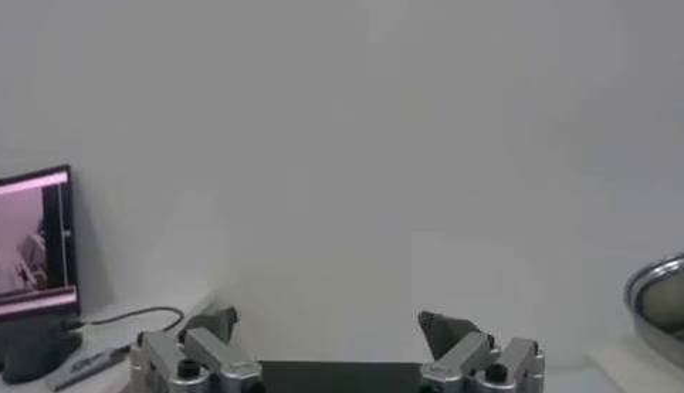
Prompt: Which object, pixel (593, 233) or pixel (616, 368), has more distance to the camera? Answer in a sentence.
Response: Pixel (593, 233), it's more distant.

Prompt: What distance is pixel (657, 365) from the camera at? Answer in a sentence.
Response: Pixel (657, 365) sits about 0.346 m away.

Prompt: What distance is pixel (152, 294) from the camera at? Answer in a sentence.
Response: The camera is 0.778 m from pixel (152, 294).

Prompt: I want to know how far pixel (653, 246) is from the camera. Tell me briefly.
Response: Close to 0.681 m.

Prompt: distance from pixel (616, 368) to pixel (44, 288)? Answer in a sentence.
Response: They're about 0.802 m apart.

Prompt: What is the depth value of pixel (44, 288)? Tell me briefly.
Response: Maybe 0.743 m.

